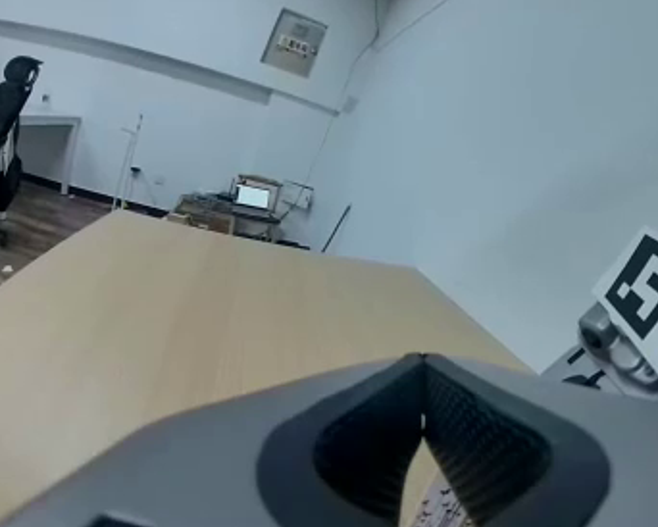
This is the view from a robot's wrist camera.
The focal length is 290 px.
> What's the straight distance from the surface at (410, 45) over to the surface at (301, 285)? Answer in centimeters. Answer in JSON.
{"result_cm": 167.9}
> Please give distance of the surface at (553, 276) from the surface at (503, 360). Answer in centimeters. Answer in JSON.
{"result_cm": 23.0}
> How far is it from the surface at (368, 208) over to the surface at (333, 268)? Answer in centimeters. Answer in JSON.
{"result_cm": 85.0}
> Does the surface at (503, 360) lie farther from the camera than the surface at (608, 243)? Answer in JSON.
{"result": true}
> Estimate how far from the lens the surface at (301, 285) is. Answer in centimeters. Answer in JSON.
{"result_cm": 73.1}
